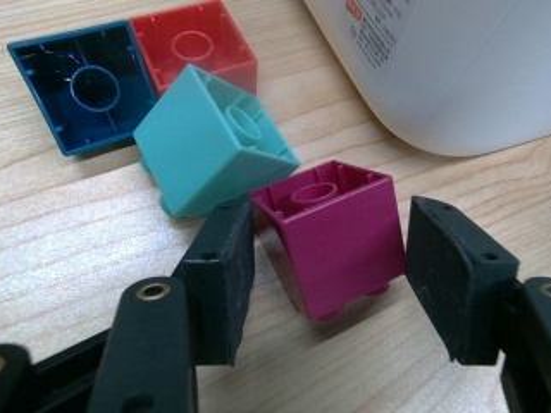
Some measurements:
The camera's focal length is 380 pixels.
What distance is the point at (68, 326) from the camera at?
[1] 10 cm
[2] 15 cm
1
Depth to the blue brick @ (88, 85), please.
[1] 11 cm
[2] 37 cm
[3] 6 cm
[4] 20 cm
1
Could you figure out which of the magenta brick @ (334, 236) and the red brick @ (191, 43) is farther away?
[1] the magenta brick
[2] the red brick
2
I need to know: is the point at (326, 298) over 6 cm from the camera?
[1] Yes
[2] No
1
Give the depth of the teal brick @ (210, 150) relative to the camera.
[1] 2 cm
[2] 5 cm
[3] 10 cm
3
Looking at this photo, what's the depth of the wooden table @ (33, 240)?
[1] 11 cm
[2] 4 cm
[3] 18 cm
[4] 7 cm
1
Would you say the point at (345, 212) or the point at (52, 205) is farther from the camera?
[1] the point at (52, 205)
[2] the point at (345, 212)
1
